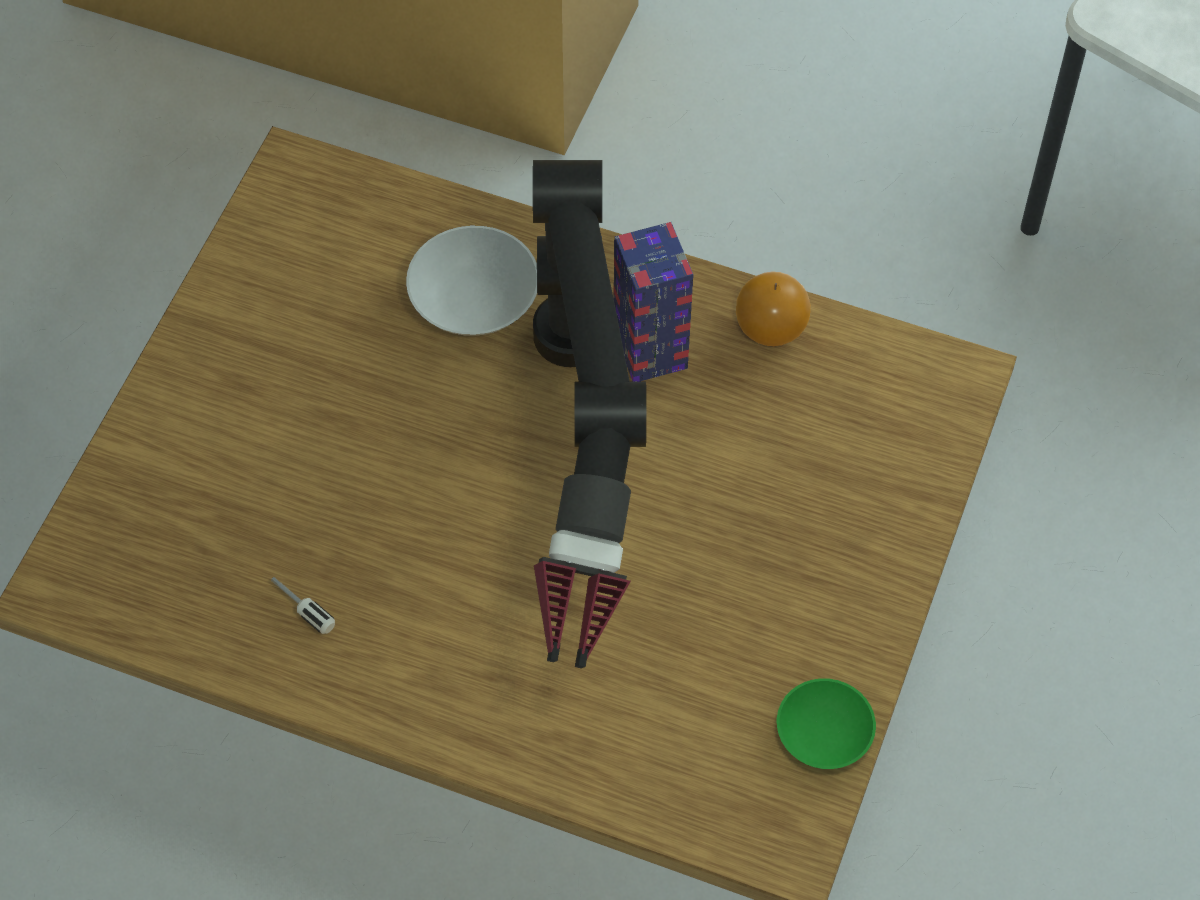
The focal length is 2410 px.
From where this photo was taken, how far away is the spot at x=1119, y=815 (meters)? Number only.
3.09
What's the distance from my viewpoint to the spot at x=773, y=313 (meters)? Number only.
2.66
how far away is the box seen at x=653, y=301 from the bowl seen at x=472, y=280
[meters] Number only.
0.28
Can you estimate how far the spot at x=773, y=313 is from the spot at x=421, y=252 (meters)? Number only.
0.41
